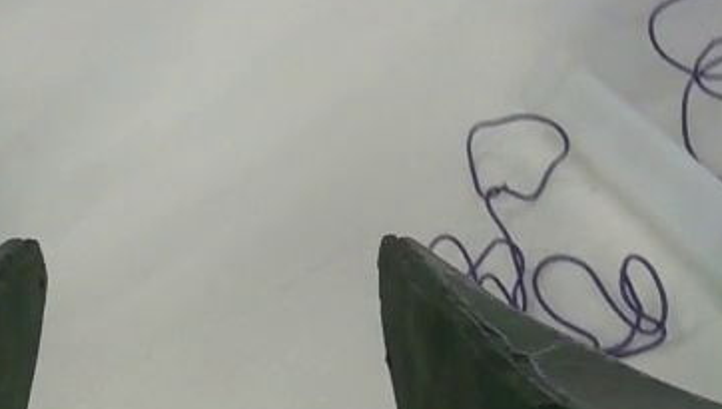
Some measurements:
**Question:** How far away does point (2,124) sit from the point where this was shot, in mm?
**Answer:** 499 millimetres

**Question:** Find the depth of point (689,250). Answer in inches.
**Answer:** 12.9 inches

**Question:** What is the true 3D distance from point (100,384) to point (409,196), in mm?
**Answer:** 166 millimetres

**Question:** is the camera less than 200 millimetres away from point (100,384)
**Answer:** no

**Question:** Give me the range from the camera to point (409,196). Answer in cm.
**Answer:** 40.1 centimetres

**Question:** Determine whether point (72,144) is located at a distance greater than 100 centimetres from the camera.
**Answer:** no

